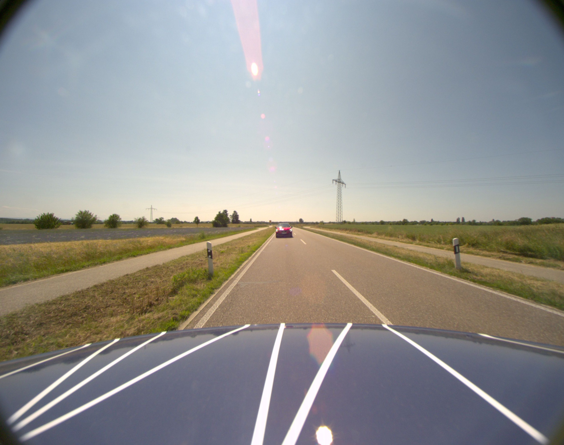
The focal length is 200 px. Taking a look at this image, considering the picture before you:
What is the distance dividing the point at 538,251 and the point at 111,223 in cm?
8494

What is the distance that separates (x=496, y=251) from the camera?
34.8ft

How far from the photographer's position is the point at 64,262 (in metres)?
8.19

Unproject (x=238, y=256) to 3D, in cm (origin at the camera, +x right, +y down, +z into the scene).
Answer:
(-218, 155, 973)

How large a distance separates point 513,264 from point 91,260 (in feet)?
63.3

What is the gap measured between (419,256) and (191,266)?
36.2 ft

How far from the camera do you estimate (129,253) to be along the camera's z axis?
11396 millimetres

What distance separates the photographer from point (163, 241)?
15607mm

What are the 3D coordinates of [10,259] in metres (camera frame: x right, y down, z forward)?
(-10.03, 1.27, 7.28)

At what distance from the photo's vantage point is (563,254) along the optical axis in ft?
26.5

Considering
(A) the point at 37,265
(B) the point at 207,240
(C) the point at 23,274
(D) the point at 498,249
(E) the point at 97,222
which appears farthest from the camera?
(E) the point at 97,222

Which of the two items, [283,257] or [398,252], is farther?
[398,252]

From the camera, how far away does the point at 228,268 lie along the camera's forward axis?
24.3 feet

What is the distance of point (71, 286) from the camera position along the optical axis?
600 centimetres

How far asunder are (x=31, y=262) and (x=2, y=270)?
106cm

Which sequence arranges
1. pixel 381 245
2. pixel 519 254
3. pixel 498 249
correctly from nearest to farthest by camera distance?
pixel 519 254 < pixel 498 249 < pixel 381 245

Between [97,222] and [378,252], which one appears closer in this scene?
[378,252]

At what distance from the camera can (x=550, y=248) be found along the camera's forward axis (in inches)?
336

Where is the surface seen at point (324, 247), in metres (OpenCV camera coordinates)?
(2.68, 1.50, 12.84)

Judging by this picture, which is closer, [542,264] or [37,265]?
[37,265]

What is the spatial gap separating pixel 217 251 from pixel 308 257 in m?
6.45

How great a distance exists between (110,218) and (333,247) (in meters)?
77.3

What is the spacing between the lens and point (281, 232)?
2095 cm
